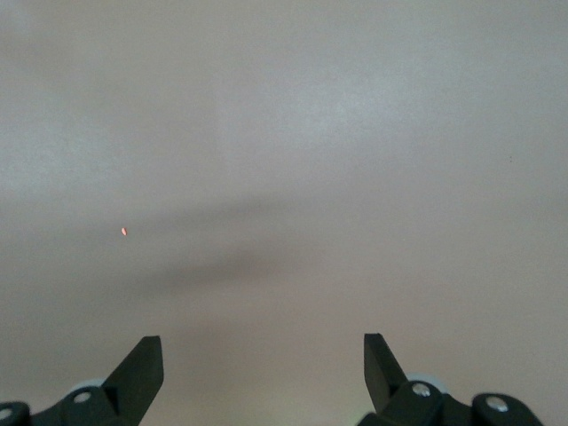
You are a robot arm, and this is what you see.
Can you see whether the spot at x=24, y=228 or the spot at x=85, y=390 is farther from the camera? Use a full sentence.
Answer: Seen from the camera, of the spot at x=24, y=228 and the spot at x=85, y=390 the further one is the spot at x=24, y=228.
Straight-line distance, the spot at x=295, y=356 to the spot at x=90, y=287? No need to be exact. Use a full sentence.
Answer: Going straight from the spot at x=295, y=356 to the spot at x=90, y=287 covers 0.39 m.
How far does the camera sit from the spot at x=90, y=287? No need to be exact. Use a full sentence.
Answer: The camera sees the spot at x=90, y=287 at a depth of 0.62 m.
